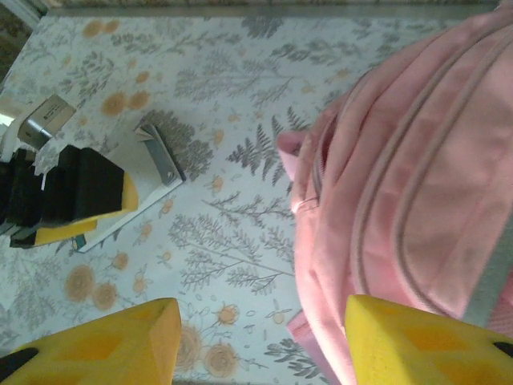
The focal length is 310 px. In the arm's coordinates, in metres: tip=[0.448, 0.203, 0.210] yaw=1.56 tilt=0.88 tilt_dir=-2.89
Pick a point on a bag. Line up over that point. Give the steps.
Bag: at (401, 174)
Where the gripper would land: (320, 318)
Offset right in the image ≈ 0.062 m
Offset up in the image ≈ 0.079 m
Image right, in the arm's axes = (cos(yaw), sin(yaw)) = (cos(1.56), sin(1.56)) = (0.011, 1.000)
Image up, in the arm's axes = (-sin(yaw), cos(yaw)) = (-1.000, 0.011)
Move = offset right × image right + offset up × image up = 0.062 × (0.011, 1.000) + 0.079 × (-1.000, 0.011) = (-0.078, 0.063) m
New position = tip + move = (0.448, 0.203) + (-0.078, 0.063) = (0.370, 0.266) m
Distance to move = √((-0.078)² + 0.063²) = 0.100 m
Lined up already (within 0.02 m)? 0.100 ≥ 0.02, so no
